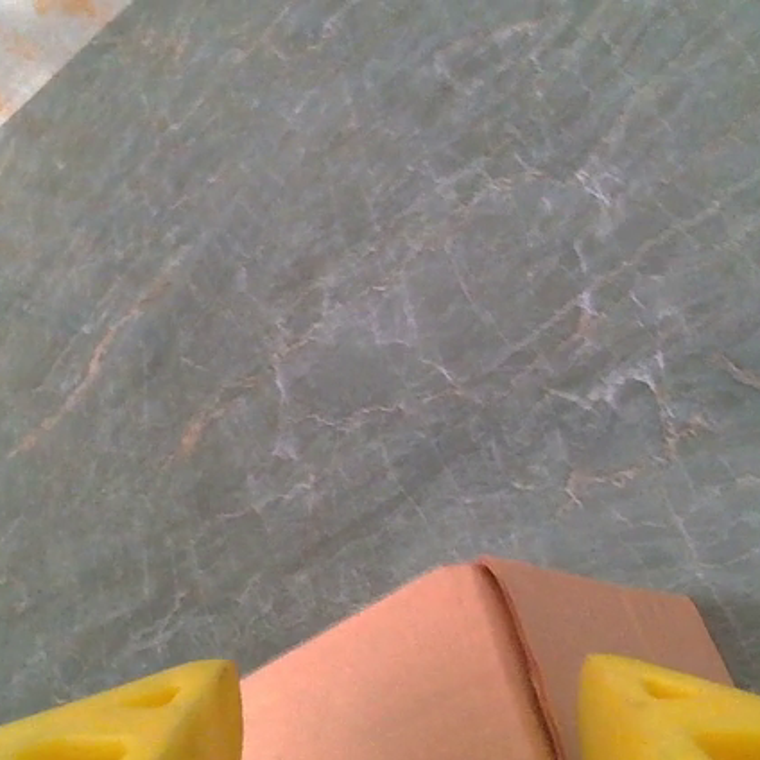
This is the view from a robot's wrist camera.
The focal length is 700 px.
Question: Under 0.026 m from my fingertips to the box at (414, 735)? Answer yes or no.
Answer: yes

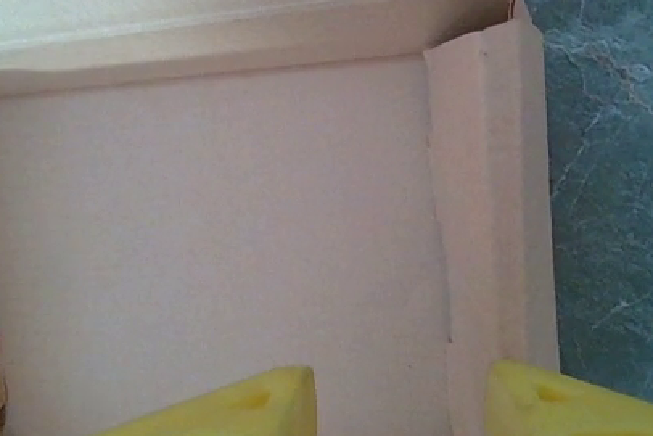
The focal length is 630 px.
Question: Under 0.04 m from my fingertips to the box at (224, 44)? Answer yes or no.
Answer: no

